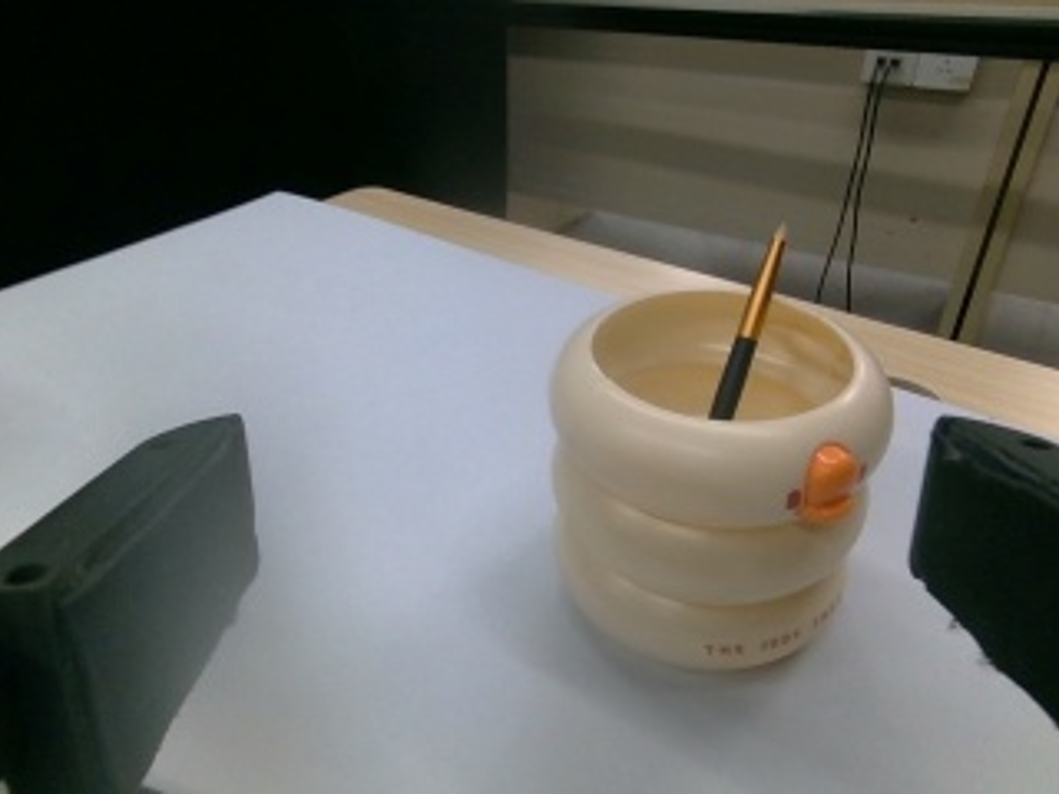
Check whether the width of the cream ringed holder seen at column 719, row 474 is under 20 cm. yes
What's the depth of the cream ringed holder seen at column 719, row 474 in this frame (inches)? 7.3 in
